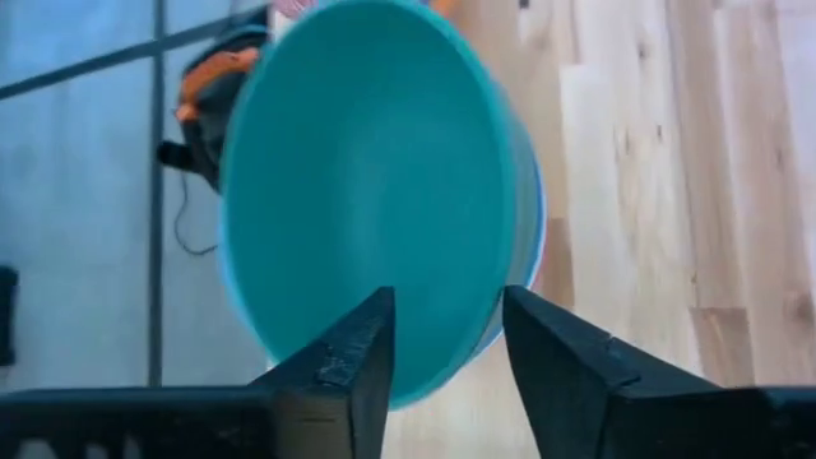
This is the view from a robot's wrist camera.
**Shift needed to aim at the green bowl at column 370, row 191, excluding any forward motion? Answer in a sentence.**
Jog 31 mm to the left and 5 mm up.

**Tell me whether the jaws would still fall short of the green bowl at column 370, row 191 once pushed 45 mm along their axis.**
yes

